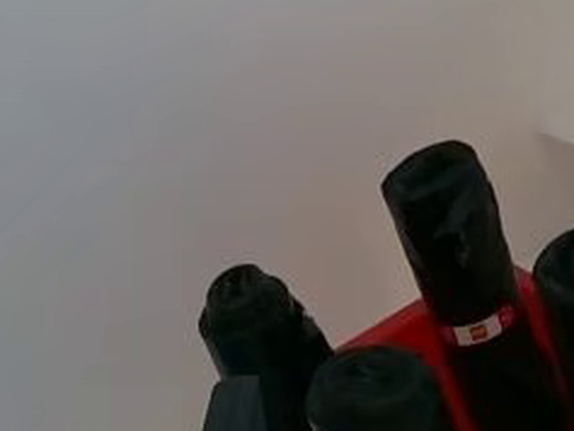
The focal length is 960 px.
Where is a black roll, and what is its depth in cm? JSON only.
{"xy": [439, 192], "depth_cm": 39.0}
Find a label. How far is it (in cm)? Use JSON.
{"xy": [471, 335], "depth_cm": 41.4}
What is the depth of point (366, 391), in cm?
27.8
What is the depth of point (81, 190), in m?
0.483
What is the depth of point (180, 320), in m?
0.523
